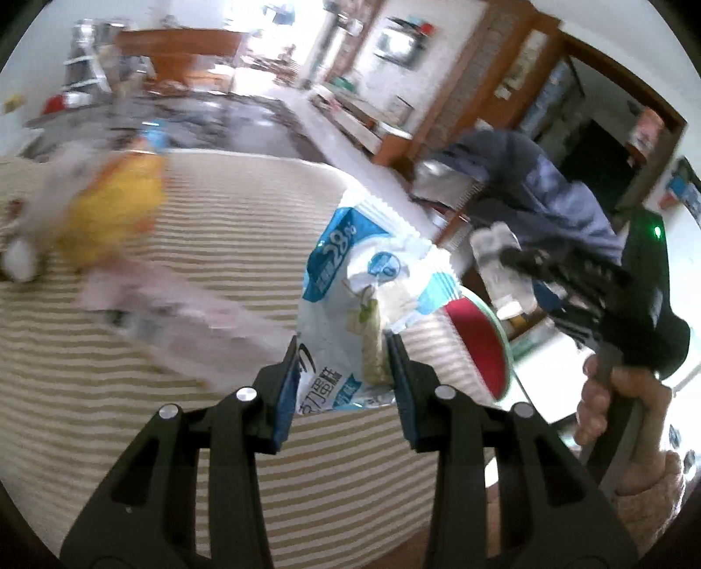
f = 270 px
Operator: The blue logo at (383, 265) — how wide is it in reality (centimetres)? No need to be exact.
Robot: 1
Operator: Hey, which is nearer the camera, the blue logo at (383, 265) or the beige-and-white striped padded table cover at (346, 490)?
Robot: blue logo
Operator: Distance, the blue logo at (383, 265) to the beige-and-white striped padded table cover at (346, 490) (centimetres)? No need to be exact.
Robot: 15
